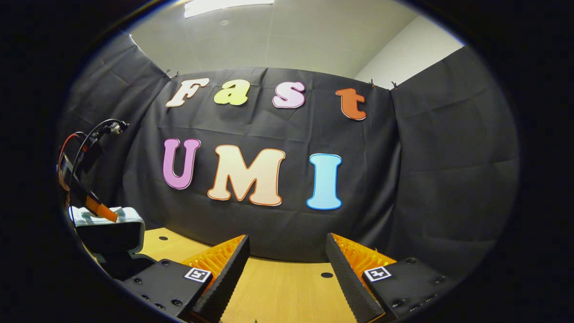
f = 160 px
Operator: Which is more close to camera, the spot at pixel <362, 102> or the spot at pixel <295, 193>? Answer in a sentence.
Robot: Checking the spot at pixel <362, 102> against the spot at pixel <295, 193>, the one with less depth is the spot at pixel <295, 193>.
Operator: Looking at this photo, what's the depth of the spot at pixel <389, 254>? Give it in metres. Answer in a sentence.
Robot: The distance between the lens and the spot at pixel <389, 254> is 0.618m.
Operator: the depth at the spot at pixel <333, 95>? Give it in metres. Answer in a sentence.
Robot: The z-distance from the camera to the spot at pixel <333, 95> is 0.886m.
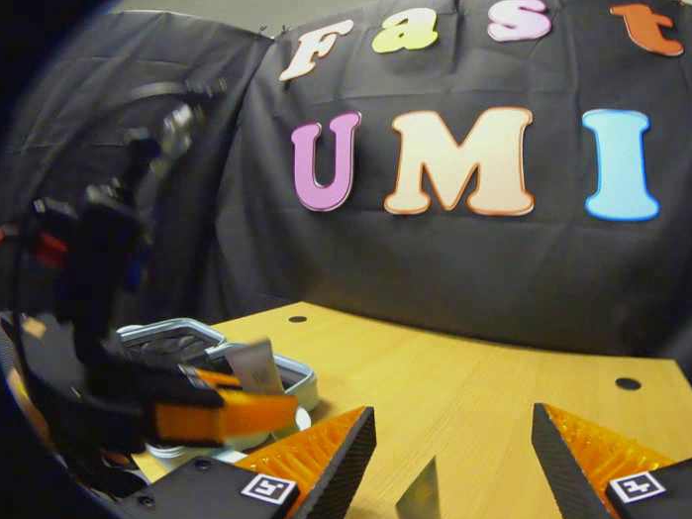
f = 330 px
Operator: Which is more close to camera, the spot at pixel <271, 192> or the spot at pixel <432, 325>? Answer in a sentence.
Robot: Checking the spot at pixel <271, 192> against the spot at pixel <432, 325>, the one with less depth is the spot at pixel <432, 325>.
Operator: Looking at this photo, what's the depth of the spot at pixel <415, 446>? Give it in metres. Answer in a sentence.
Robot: The distance between the lens and the spot at pixel <415, 446> is 0.365m.
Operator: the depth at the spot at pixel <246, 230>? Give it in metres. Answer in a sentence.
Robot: The z-distance from the camera to the spot at pixel <246, 230> is 1.123m.
